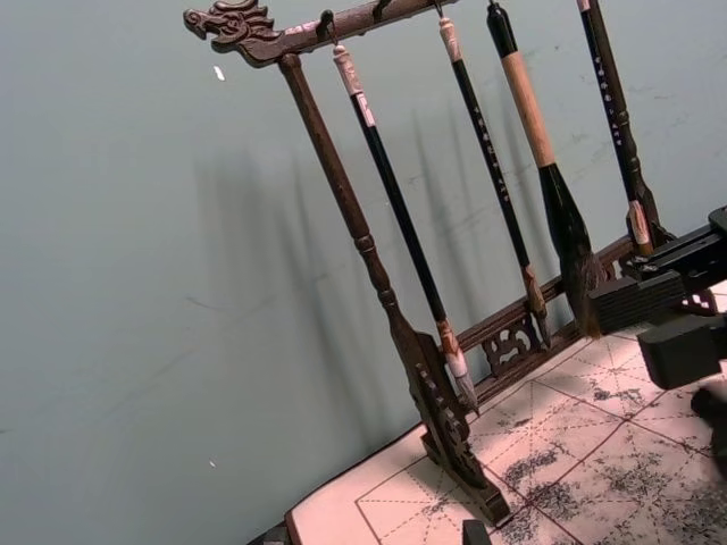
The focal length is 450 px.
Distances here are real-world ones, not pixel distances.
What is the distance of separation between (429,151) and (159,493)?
13.63 inches

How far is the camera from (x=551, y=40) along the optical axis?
42.0cm

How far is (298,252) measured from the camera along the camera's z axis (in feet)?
1.163

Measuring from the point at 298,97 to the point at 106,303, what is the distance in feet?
0.654

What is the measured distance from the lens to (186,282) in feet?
1.081

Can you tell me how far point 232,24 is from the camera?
24.1cm

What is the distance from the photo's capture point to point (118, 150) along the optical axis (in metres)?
0.309

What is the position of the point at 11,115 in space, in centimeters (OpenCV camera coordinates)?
(-22.9, -9.7, 28.7)

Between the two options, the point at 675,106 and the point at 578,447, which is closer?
the point at 578,447

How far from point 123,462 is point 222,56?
307mm

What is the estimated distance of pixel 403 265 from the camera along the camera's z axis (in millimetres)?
386

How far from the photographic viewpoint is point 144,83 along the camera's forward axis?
1.021ft

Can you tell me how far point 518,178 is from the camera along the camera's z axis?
420mm

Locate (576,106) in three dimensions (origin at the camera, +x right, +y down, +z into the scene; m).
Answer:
(0.207, -0.156, 0.435)

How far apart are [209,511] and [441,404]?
213mm

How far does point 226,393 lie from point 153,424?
0.055 m

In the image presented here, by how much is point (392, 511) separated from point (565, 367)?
0.535ft

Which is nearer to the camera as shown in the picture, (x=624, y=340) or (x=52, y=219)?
(x=52, y=219)

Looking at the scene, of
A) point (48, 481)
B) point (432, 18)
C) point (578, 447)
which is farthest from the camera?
point (432, 18)

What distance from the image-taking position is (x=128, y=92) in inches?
12.14

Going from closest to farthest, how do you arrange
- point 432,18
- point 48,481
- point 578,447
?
1. point 578,447
2. point 48,481
3. point 432,18

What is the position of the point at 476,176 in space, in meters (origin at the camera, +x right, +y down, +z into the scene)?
(0.100, -0.080, 0.404)

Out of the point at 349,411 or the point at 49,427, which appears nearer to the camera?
the point at 49,427
